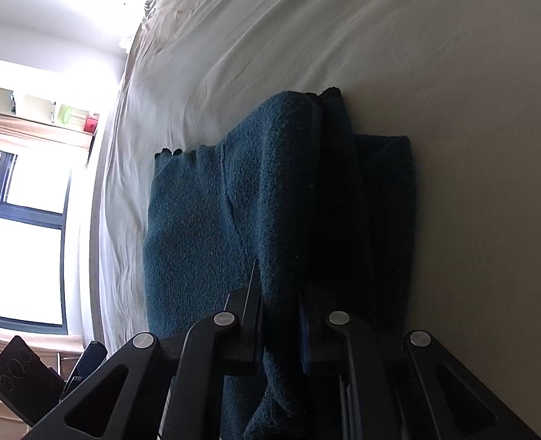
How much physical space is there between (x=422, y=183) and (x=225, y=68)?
0.25 metres

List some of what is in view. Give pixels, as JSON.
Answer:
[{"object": "bright window", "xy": [4, 231]}]

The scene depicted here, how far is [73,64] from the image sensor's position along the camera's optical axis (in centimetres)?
131.9

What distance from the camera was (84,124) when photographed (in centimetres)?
185.9

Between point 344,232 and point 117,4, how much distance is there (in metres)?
2.11

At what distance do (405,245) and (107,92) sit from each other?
87.72 inches

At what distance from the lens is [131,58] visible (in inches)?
35.52

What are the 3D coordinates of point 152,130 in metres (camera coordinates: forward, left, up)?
(0.412, 0.209, 0.152)

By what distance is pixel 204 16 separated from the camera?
0.37 m

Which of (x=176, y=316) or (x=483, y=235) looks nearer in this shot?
(x=483, y=235)

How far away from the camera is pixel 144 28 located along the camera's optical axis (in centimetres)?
96.3

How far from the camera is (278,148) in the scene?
108 millimetres

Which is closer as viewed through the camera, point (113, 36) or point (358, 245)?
point (358, 245)

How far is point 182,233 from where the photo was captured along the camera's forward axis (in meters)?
0.20

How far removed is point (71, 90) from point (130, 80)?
1316 millimetres

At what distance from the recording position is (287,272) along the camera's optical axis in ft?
0.30

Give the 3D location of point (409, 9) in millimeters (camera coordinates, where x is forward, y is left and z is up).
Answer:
(113, -90, 135)

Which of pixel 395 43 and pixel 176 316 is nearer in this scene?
pixel 395 43
